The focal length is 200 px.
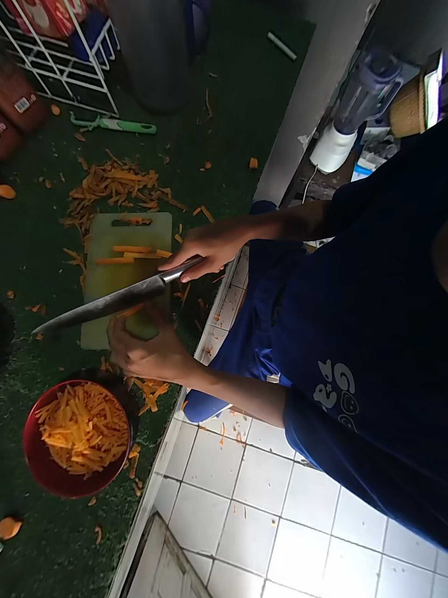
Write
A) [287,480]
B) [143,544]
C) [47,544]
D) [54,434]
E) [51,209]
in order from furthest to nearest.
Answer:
[287,480], [143,544], [51,209], [47,544], [54,434]

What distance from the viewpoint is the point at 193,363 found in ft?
1.01

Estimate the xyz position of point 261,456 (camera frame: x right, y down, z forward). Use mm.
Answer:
(233, 977, 1272)

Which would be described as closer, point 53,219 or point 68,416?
point 68,416

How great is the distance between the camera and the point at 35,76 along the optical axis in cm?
41.3

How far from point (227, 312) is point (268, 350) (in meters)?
0.87

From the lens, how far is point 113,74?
42.2 cm

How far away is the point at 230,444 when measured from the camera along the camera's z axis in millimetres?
1278

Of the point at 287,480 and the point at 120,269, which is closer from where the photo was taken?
the point at 120,269

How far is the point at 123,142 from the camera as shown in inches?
16.94

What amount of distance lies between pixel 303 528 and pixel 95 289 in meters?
1.80

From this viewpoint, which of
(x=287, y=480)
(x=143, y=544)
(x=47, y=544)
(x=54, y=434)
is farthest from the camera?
(x=287, y=480)

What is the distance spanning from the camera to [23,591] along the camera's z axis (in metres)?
0.29

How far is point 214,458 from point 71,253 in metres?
1.41

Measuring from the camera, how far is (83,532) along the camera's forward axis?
0.988ft

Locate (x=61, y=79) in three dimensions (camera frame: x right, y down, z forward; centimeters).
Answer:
(-31.3, -42.4, 39.5)

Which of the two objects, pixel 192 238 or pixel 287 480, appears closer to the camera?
pixel 192 238

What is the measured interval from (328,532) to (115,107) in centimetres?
214.3

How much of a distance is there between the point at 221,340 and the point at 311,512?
118.1 centimetres

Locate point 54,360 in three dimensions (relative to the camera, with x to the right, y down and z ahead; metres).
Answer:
(-0.287, 0.104, 0.346)

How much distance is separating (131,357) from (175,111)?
50.9 cm

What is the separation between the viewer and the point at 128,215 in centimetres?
38.1

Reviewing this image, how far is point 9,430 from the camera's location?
33.1 centimetres
